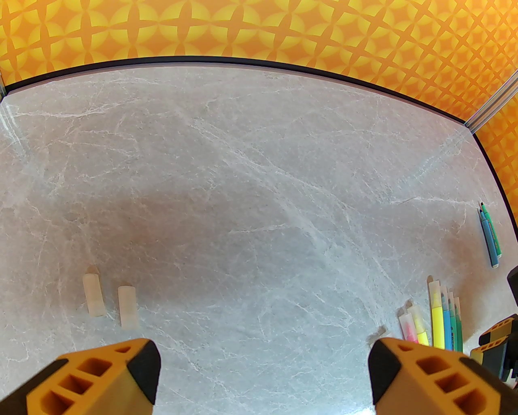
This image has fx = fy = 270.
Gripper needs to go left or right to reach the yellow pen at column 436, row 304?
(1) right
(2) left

(1) right

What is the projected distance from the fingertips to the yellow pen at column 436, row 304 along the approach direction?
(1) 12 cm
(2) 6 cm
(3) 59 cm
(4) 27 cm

(1) 12 cm

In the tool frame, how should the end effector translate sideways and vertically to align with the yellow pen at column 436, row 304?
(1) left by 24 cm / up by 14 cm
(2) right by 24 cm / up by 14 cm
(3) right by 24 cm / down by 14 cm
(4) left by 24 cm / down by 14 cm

(3) right by 24 cm / down by 14 cm

